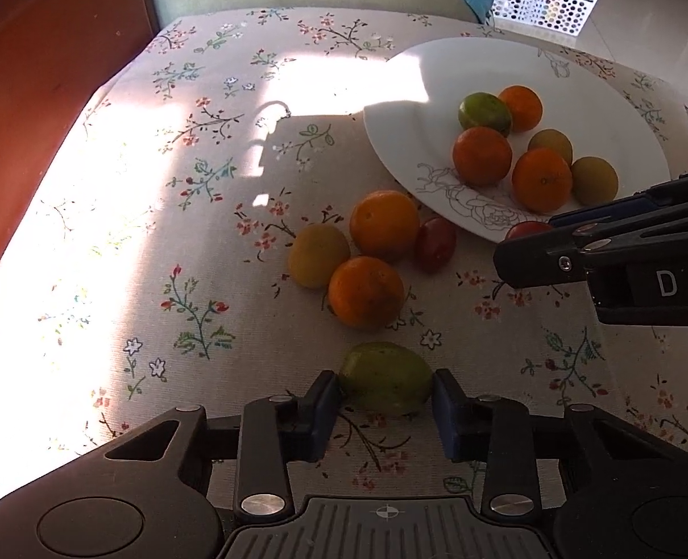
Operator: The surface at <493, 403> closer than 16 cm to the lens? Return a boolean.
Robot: True
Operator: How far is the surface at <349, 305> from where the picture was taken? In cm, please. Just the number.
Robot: 16.7
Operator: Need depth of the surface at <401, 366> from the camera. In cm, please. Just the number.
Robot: 14.3
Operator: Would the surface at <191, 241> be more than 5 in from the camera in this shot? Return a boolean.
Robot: True
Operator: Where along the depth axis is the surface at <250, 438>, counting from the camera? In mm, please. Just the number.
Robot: 86
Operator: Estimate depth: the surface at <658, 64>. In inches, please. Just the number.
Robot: 37.9
